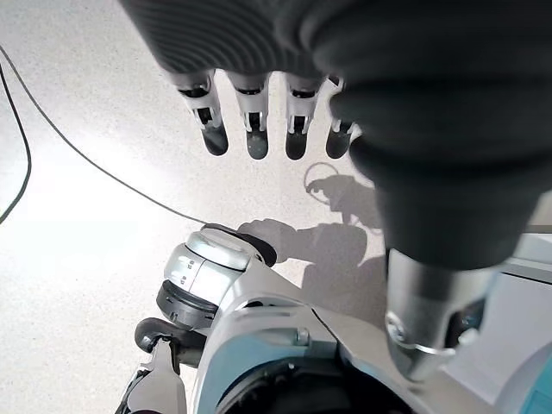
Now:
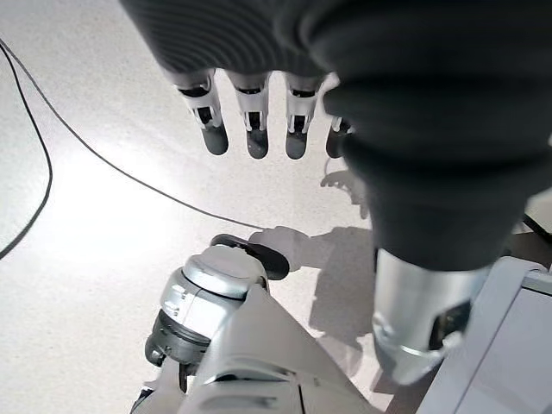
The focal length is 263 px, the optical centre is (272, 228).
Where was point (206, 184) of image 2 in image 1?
[196, 175]
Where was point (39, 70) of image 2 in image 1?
[25, 56]
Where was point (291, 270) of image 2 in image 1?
[277, 261]
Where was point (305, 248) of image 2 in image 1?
[292, 241]
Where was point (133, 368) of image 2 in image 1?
[120, 358]
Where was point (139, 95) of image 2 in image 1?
[129, 84]
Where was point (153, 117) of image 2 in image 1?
[142, 107]
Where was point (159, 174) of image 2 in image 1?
[148, 164]
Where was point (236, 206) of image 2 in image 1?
[225, 197]
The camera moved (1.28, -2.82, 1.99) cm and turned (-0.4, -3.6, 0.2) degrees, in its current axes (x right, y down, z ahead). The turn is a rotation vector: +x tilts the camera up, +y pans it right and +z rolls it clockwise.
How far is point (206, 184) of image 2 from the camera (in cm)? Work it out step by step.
Match in image 1: (196, 175)
Lens distortion: small
With the camera's turn undone = (196, 175) rotated by (0.4, 3.6, -0.2) degrees = (213, 174)
Shift in y = 174 - 184 = -10 px
Pixels from centre = 174 - 228 = -54 px
Depth = (focal length × move down - pixels from centre × move ahead) / shift = (263 × (-2.82) - (-54) × 1.99) / (-10) = (-741.66 - (-107.46)) / (-10) = -634.2 / (-10) = 63.4 cm
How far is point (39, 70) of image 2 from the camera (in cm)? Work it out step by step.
Match in image 1: (25, 56)
Lens distortion: small
With the camera's turn undone = (25, 56) rotated by (0.4, 3.6, -0.2) degrees = (53, 64)
Shift in x = 53 - 39 = 14 px
Pixels from centre = 53 - 272 = -219 px
Depth = (focal length × move right - pixels from centre × move ahead) / shift = (263 × 1.28 - (-219) × 1.99) / 14 = (336.64 - (-435.81)) / 14 = 772.45 / 14 = 55.2 cm
